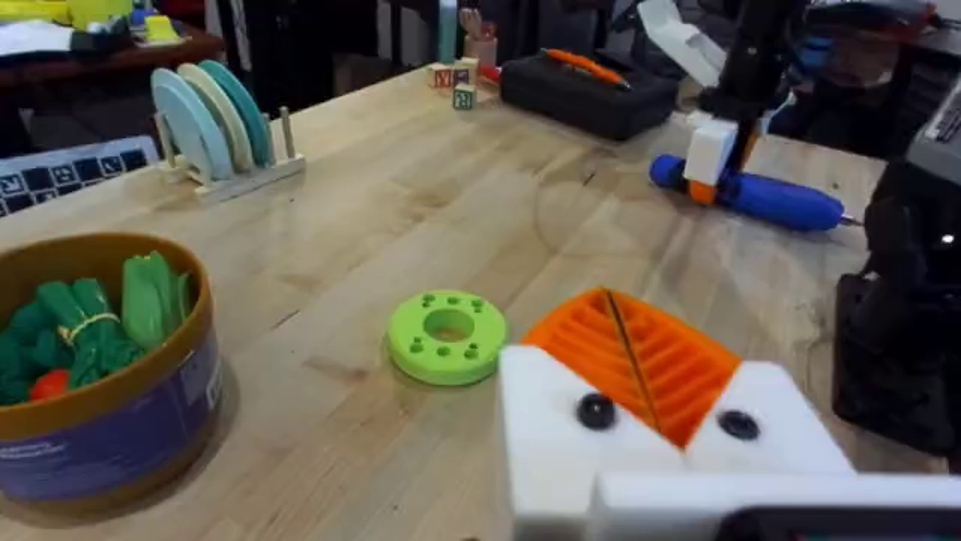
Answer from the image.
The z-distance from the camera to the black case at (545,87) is 81.6 centimetres.
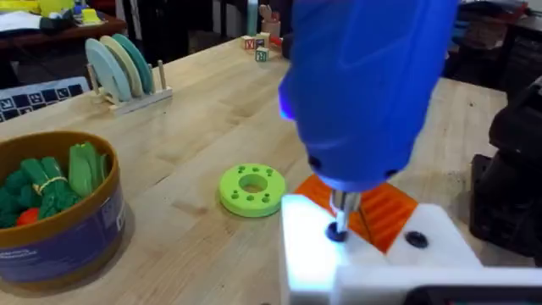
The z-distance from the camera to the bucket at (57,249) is 25.0 centimetres.
